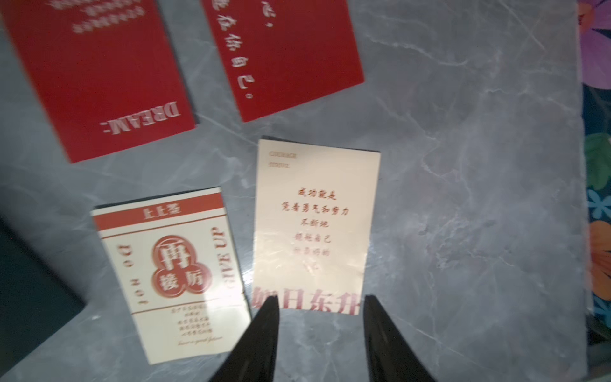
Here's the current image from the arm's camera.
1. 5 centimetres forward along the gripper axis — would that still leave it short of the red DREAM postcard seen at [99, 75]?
Yes
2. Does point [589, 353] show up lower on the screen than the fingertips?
Yes
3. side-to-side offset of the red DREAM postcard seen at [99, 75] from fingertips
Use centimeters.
16 centimetres left
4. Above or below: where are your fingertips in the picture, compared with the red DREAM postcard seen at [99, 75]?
Below
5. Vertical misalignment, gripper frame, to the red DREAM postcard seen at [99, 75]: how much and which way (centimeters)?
9 centimetres up
